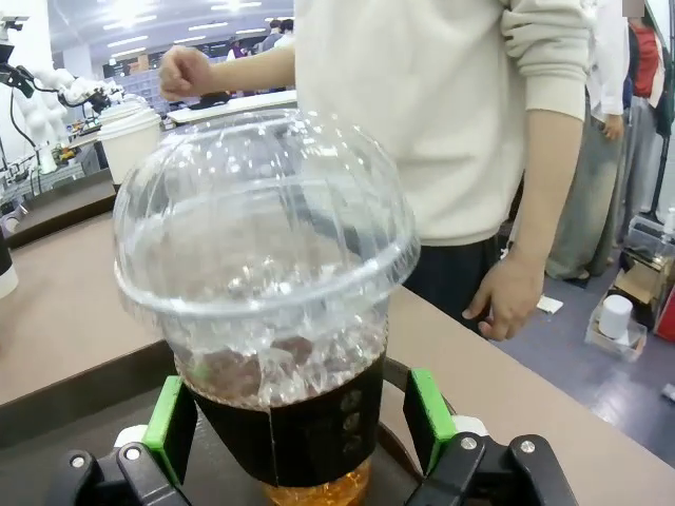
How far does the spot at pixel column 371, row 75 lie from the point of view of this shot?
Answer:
about 40 cm
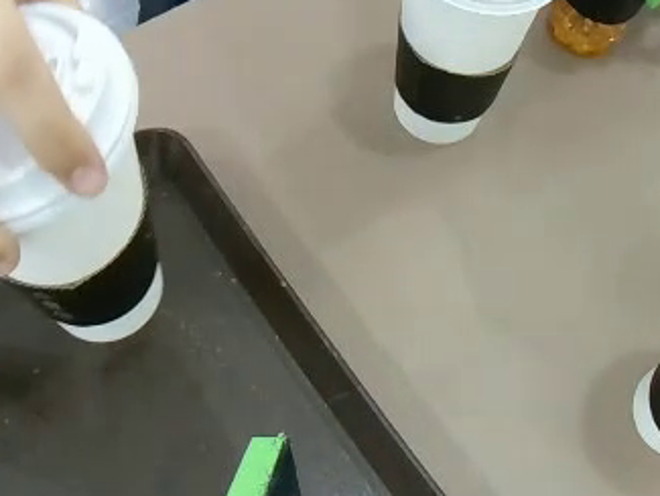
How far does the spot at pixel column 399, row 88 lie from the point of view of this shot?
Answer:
about 47 cm
